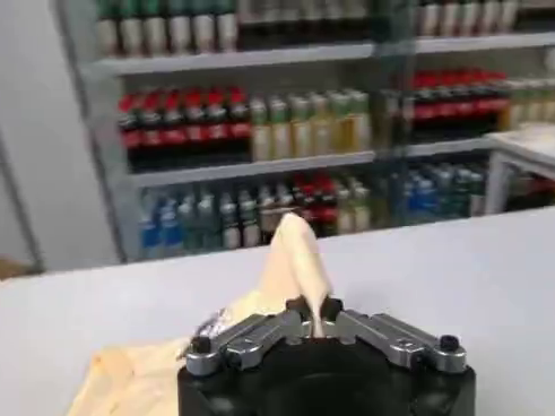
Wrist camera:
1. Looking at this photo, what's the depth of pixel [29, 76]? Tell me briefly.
I'd say 1.66 m.
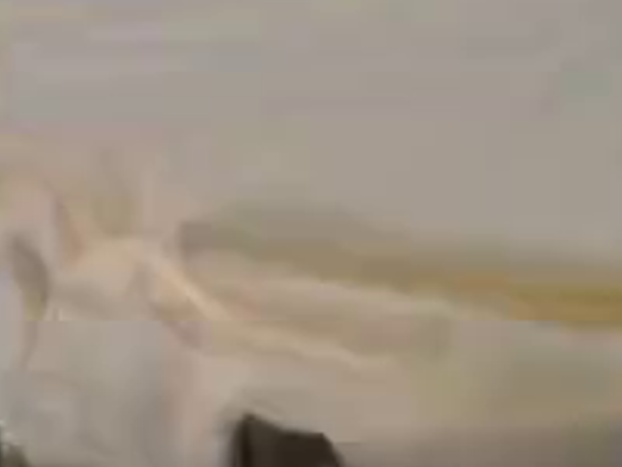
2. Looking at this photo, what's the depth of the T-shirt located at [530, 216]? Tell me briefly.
I'd say 0.33 m.
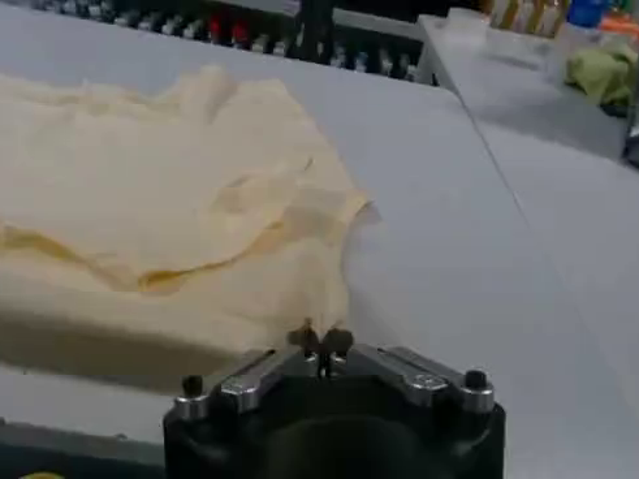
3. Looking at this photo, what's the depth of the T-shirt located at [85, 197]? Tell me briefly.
I'd say 0.32 m.
